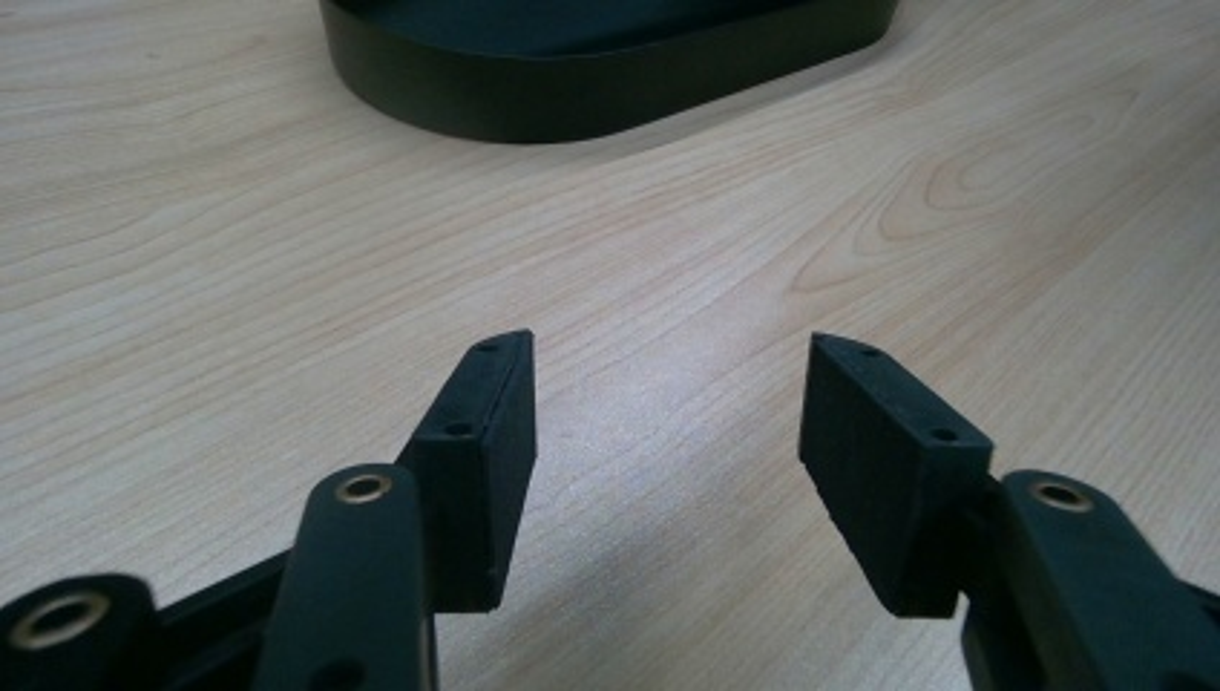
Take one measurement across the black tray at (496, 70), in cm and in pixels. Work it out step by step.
Real size ≈ 18.6 cm
Edge pixels: (338, 71), (795, 71)
Apparent size = 795 − 338 = 457 px
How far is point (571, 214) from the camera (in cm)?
19.9
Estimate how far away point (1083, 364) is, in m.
0.18
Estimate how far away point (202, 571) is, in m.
0.12
